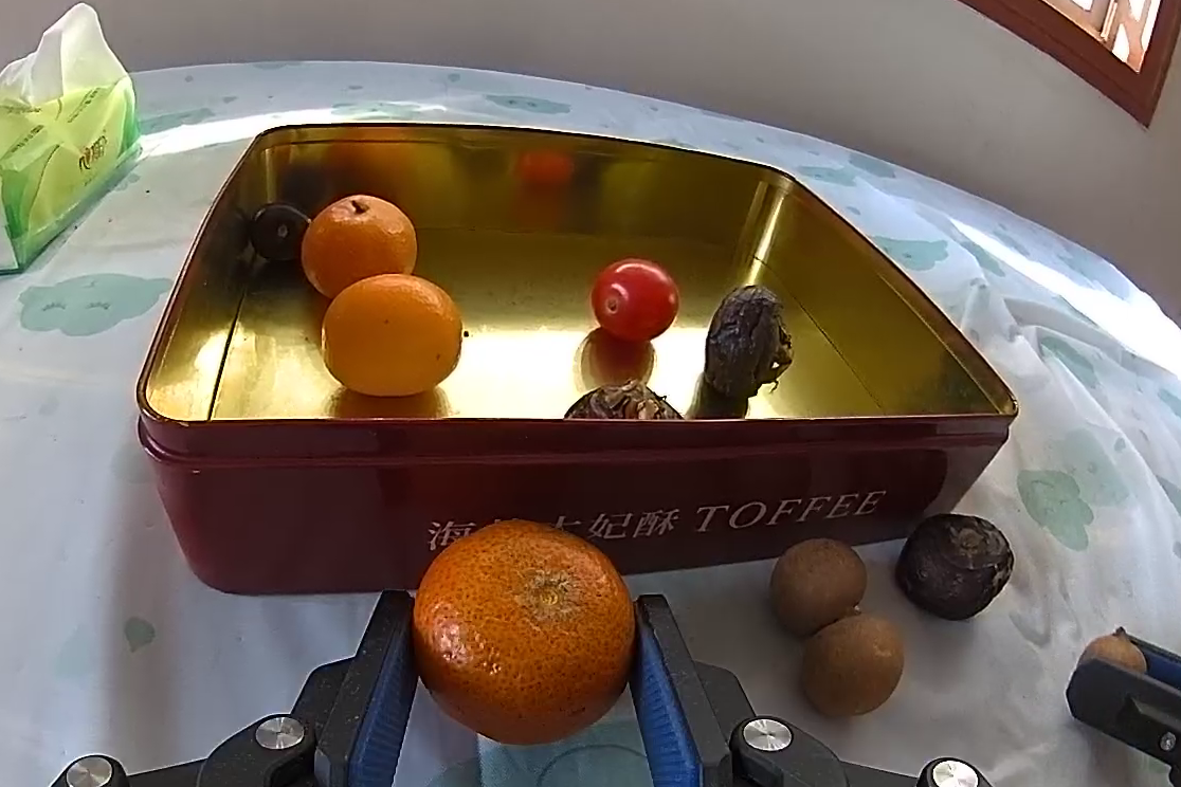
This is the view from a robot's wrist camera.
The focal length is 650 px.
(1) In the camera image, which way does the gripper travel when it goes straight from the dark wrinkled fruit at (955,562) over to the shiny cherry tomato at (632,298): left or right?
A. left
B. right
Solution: A
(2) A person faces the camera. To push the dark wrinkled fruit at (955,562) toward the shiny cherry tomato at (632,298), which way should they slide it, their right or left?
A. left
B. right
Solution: B
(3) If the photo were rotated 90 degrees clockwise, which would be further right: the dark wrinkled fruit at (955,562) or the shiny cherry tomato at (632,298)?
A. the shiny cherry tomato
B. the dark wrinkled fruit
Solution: A
